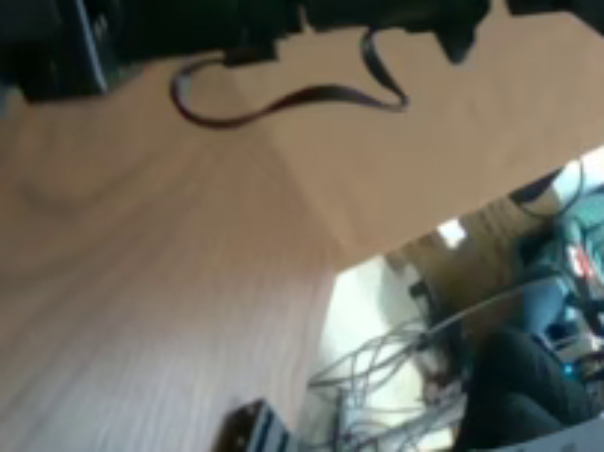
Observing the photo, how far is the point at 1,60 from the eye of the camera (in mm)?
270

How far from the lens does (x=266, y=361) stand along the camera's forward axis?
2.464 feet

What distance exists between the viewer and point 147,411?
58.6 cm

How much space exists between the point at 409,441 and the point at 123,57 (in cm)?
290.0

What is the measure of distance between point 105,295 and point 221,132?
11.96 inches

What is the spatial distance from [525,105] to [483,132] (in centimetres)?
4.9

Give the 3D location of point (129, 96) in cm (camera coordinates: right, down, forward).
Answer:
(-12.1, -9.3, 75.0)

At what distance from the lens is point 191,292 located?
0.700 meters

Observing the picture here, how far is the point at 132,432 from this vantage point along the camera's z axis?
1.845 feet

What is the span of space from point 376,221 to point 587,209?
3.280m

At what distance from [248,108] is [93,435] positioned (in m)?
0.483

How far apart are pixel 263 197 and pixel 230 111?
0.283 feet

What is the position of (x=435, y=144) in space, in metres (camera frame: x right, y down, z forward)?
(0.135, -0.081, 0.962)

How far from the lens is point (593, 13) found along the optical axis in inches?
10.47

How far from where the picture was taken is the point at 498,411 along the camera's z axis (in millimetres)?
1939

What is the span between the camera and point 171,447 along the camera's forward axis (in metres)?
0.590

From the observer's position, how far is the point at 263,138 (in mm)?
961

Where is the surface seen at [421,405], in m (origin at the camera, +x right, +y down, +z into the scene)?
(0.403, 0.605, 3.209)
